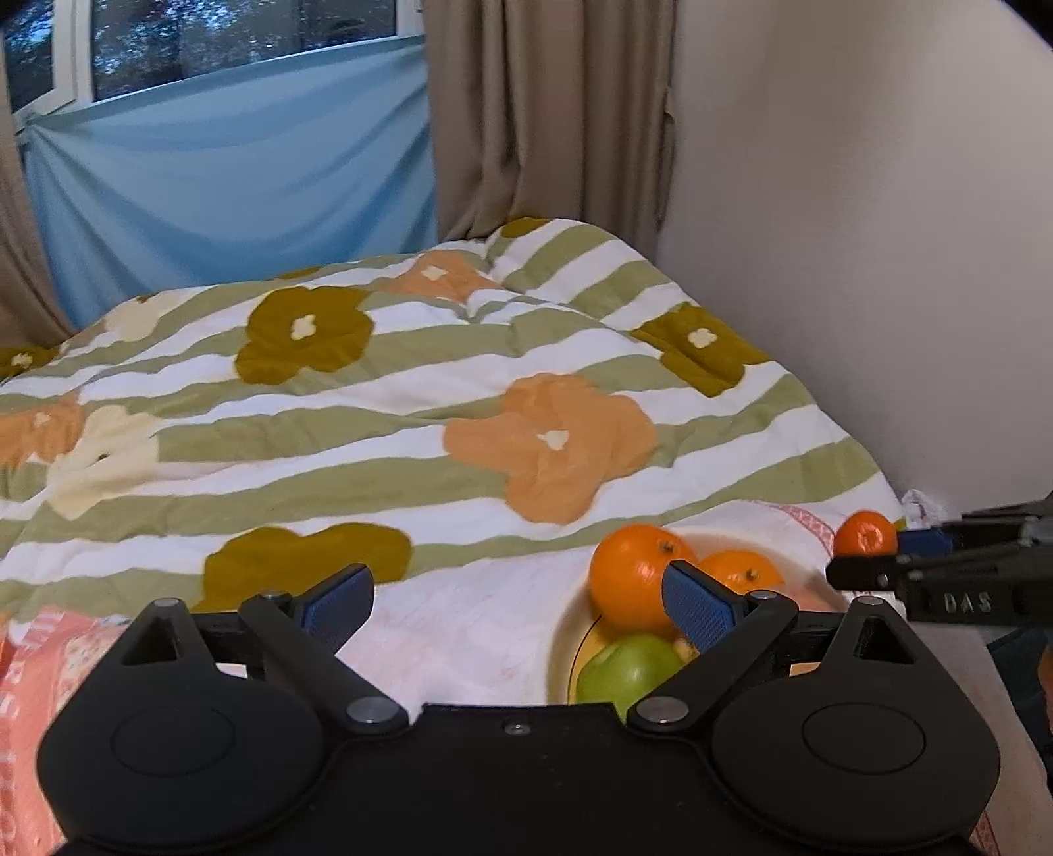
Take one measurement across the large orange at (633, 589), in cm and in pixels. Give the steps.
Physical size: about 5.4 cm
Edges: (619, 630), (655, 527)
Size in the image = sqrt((655 - 619)^2 + (630 - 527)^2) = 109 px
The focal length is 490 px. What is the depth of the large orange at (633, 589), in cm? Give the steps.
Distance = focal length * physical size / size in the image = 490 * 5.4 / 109 = 24.3 cm
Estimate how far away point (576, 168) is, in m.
1.05
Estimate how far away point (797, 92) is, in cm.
66.3
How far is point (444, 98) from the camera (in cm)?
87.6
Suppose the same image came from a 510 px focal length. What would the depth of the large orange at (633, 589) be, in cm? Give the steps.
Distance = focal length * physical size / size in the image = 510 * 5.4 / 109 = 25.3 cm
